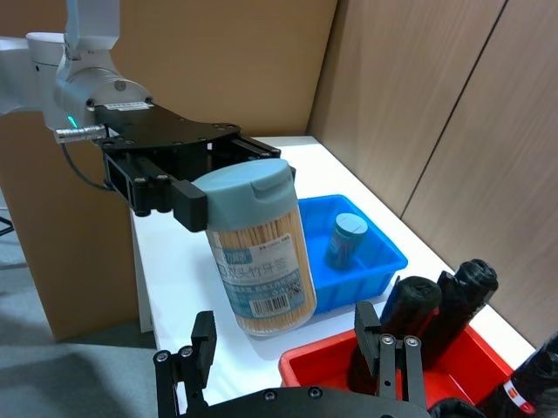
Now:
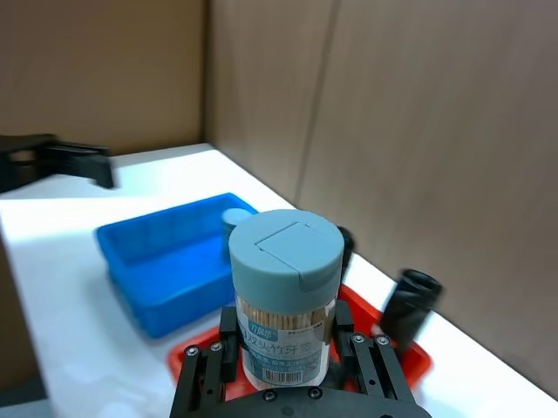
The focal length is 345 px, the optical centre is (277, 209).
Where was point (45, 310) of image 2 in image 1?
[161, 279]
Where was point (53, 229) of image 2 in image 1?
hidden
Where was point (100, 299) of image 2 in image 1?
[208, 279]
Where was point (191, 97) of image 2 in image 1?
[307, 89]
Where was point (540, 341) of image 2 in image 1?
out of view
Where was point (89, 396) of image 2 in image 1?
hidden
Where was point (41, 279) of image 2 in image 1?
[158, 248]
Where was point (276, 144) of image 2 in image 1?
[393, 151]
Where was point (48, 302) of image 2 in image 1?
[163, 272]
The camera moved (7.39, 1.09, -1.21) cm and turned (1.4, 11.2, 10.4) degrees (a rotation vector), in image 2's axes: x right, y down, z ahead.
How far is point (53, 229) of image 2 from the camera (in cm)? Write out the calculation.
In image 1: hidden, so can't triangulate
Depth by eye ~ 57.0 cm
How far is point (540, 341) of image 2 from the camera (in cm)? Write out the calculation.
In image 1: out of view, so can't triangulate
Depth by eye ~ 43.8 cm
